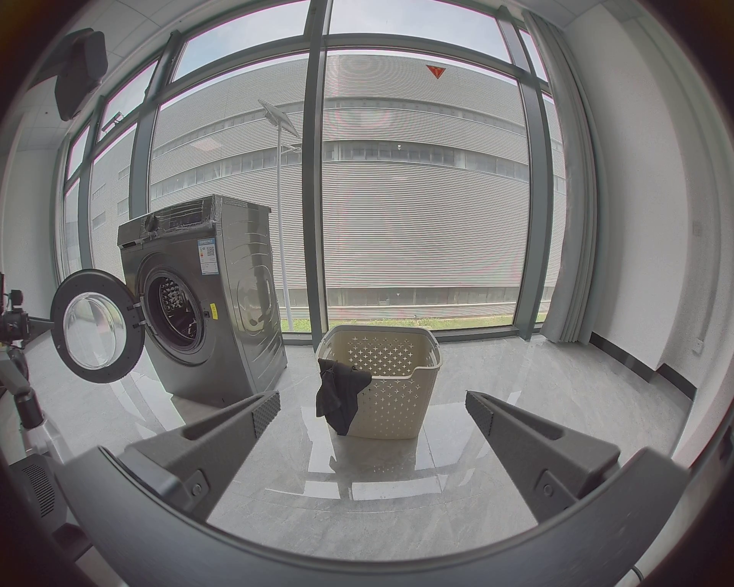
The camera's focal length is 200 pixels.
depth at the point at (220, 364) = 23.8 inches
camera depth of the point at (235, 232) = 22.7 inches
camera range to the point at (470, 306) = 50.7 inches
